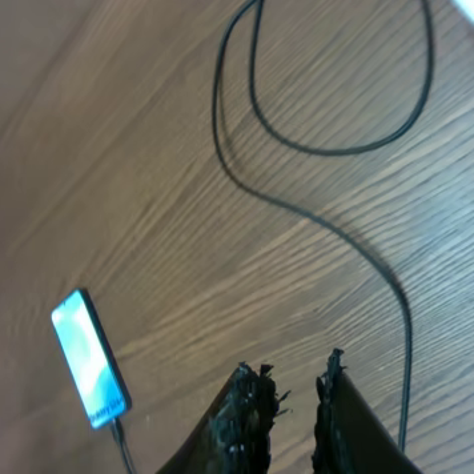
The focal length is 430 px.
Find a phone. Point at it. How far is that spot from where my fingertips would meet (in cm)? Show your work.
Where the fingertips would meet: at (299, 391), depth: about 9.5 cm
Phone: at (97, 378), depth: about 51.0 cm
Ahead = object depth - fingertip depth = 51.0 - 9.5 = 41.5 cm
Right of the fingertips: about -24.0 cm
Down from the fingertips: about 13.9 cm
Distance = sqrt(ahead^2 + right^2 + down^2) = sqrt(41.5^2 + (-24.0)^2 + 13.9^2) = 49.9 cm
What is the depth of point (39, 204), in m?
0.577
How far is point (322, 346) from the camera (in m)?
0.379
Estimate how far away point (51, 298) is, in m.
0.566
